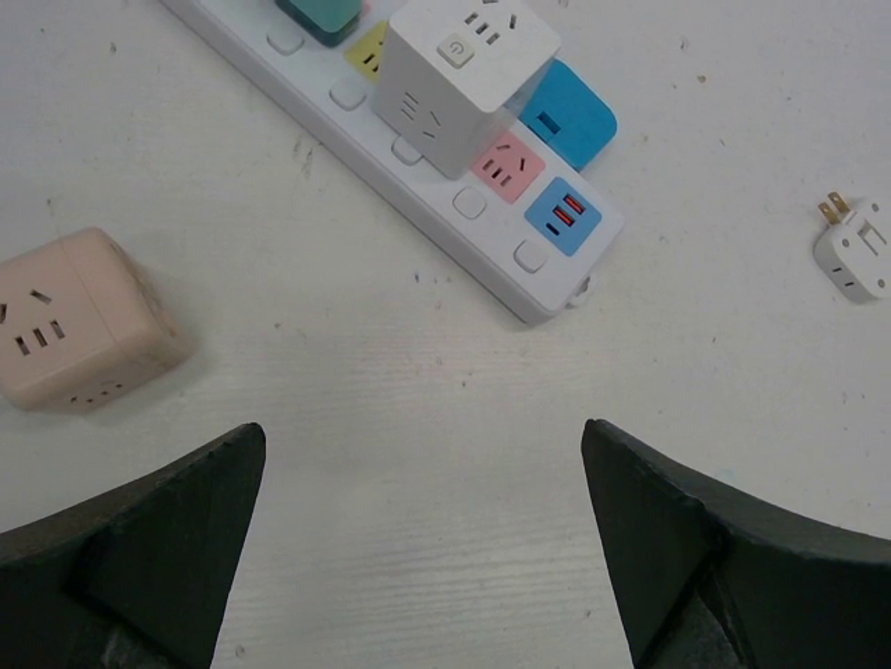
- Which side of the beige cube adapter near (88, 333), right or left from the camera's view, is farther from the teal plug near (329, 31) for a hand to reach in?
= left
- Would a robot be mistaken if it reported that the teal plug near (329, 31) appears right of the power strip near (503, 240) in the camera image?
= yes
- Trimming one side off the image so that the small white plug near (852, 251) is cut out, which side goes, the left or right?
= right
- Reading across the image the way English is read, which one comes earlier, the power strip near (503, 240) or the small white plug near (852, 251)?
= the power strip
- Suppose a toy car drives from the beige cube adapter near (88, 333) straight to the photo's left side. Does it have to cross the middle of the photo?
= no
